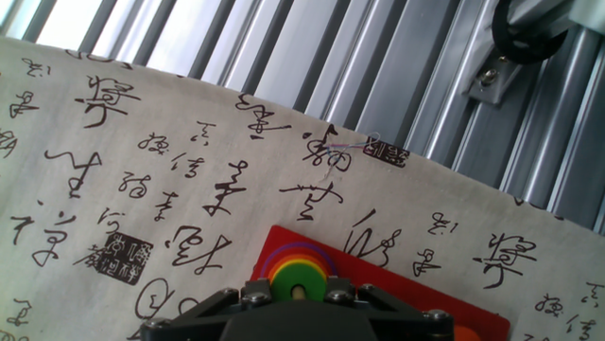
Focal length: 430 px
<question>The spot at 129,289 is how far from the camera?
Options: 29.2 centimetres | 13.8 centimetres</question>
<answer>29.2 centimetres</answer>
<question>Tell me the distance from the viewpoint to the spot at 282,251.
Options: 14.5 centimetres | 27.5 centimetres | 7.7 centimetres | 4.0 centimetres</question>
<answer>27.5 centimetres</answer>
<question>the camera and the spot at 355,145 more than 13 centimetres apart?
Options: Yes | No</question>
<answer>Yes</answer>
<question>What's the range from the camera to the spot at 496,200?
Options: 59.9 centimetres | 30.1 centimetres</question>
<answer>30.1 centimetres</answer>
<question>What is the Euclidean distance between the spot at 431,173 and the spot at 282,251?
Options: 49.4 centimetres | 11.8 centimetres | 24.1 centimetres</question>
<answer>11.8 centimetres</answer>
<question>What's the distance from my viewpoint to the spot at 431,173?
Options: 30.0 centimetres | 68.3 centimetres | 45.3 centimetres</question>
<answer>30.0 centimetres</answer>
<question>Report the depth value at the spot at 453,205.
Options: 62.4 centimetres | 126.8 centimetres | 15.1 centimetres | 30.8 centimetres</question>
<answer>30.8 centimetres</answer>
